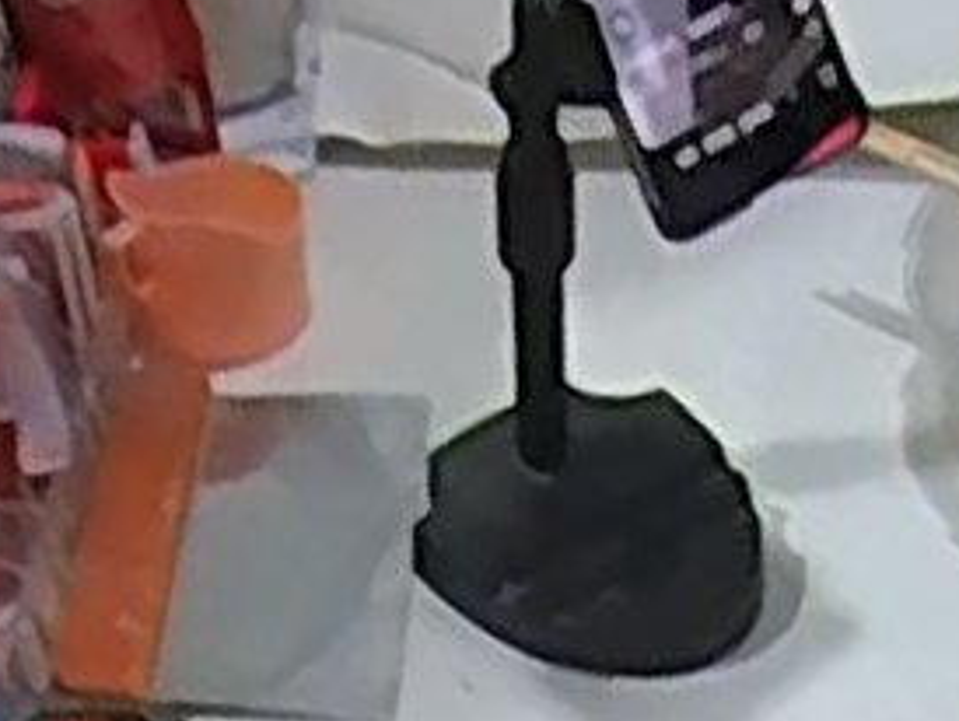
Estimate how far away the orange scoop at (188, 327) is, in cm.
81.1
